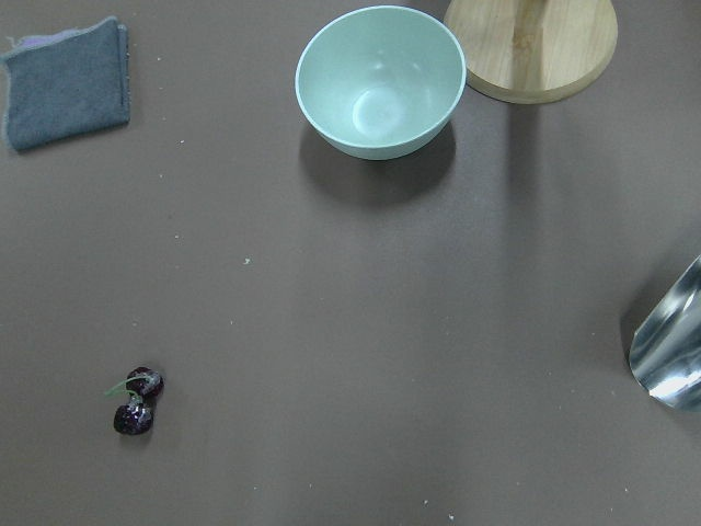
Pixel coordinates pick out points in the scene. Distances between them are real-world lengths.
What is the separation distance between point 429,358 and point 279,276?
13.7cm

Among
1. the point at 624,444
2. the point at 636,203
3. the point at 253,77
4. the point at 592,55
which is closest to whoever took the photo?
the point at 624,444

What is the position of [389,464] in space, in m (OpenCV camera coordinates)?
(0.027, 0.145, 0.362)

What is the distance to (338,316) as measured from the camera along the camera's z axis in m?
0.399

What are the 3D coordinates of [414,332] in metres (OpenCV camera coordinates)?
(0.048, 0.055, 0.388)

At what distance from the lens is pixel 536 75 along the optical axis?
1.412 feet

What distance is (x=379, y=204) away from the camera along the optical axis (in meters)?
0.424

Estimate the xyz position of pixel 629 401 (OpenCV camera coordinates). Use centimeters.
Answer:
(19.4, 9.8, 35.4)

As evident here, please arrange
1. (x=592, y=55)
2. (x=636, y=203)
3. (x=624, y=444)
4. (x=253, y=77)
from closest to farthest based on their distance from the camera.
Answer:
(x=624, y=444) → (x=636, y=203) → (x=592, y=55) → (x=253, y=77)

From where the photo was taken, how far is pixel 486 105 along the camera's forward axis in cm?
43.9

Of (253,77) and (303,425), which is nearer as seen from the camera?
(303,425)

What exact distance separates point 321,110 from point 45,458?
1.162ft

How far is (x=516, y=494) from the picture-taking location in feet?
1.133

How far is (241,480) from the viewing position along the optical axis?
0.371 metres

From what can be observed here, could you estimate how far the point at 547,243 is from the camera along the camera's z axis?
39.5 centimetres

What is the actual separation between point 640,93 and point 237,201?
1.160 feet

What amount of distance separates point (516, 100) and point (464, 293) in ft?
0.579

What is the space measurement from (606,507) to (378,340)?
189 mm

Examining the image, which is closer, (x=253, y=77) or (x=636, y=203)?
(x=636, y=203)

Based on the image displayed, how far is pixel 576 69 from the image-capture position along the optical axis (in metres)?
0.427

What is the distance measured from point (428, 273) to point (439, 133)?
0.126 m

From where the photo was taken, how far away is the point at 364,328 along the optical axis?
394mm

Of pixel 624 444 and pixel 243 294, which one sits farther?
pixel 243 294
